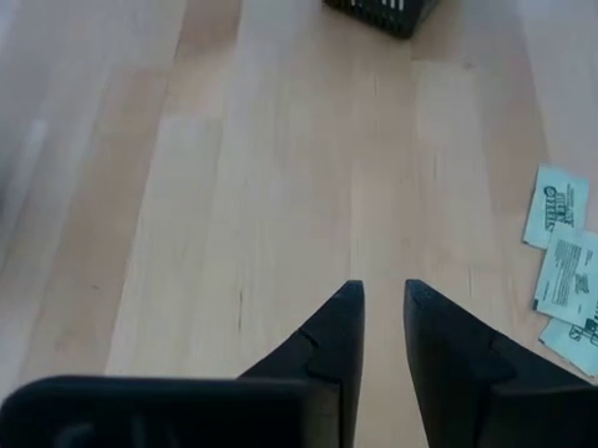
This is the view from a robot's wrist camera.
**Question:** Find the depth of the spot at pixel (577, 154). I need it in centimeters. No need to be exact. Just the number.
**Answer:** 27

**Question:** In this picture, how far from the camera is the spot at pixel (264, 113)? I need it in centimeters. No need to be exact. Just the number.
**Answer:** 30

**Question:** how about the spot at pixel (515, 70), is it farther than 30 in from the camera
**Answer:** no

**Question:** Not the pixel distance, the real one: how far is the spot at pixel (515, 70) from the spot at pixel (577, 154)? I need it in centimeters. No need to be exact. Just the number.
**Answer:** 8

